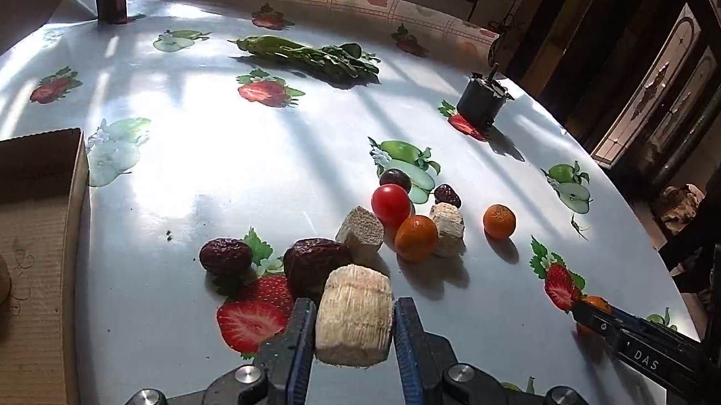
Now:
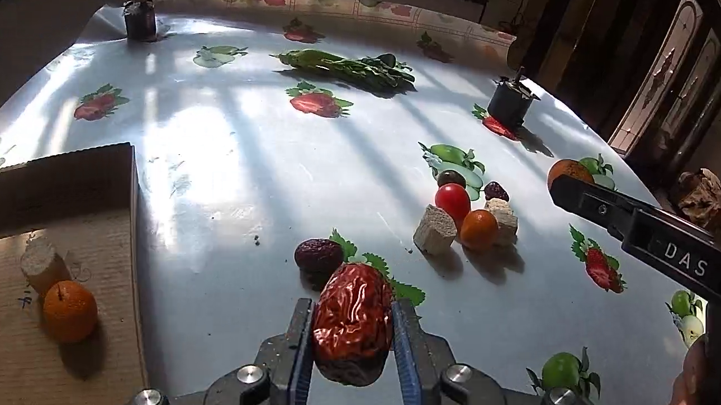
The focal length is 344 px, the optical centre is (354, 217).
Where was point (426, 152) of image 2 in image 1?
[375, 148]
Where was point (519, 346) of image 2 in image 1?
hidden
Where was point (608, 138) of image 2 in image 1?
[593, 147]
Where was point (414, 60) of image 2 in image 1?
[386, 52]
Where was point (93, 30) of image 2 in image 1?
[65, 10]
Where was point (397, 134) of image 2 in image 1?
[346, 127]
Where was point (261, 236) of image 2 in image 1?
[174, 232]
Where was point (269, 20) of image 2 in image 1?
[239, 6]
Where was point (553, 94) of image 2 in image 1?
[534, 96]
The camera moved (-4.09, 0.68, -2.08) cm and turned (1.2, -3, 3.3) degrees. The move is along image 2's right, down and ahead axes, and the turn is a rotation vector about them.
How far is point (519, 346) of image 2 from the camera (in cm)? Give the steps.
In image 1: hidden, so can't triangulate
Estimated depth ≈ 21.1 cm
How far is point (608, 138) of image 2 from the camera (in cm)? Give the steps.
In image 1: (593, 147)
Lens distortion: too large to triangulate
Estimated depth ≈ 207.0 cm
